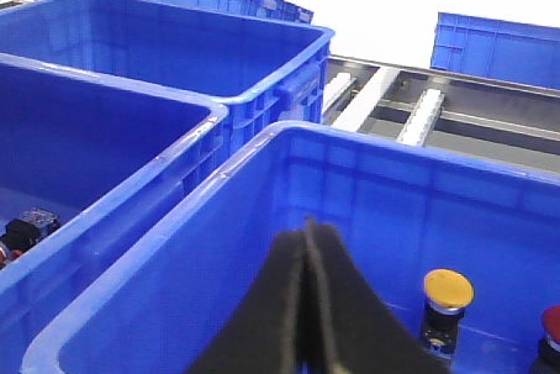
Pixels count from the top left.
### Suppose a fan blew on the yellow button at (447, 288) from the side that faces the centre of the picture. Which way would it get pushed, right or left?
right

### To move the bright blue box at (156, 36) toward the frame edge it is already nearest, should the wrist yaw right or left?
right

